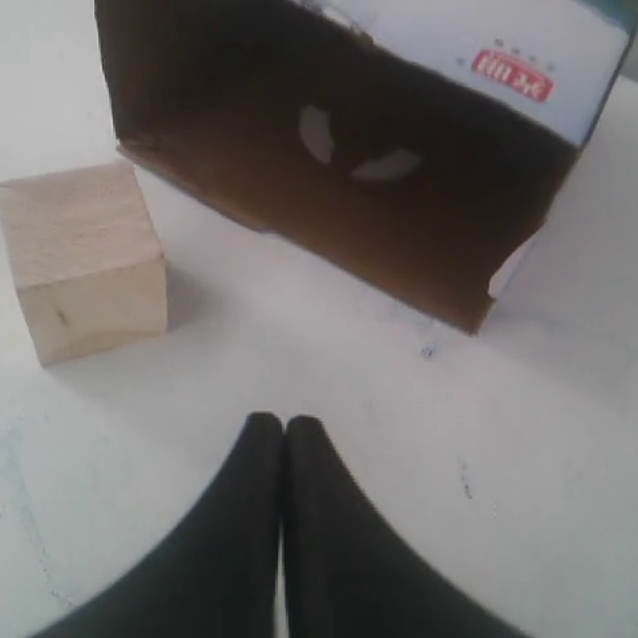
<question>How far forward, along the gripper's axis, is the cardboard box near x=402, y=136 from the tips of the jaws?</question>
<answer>33.3 centimetres</answer>
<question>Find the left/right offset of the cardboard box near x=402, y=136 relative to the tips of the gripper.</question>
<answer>8.1 centimetres to the right</answer>
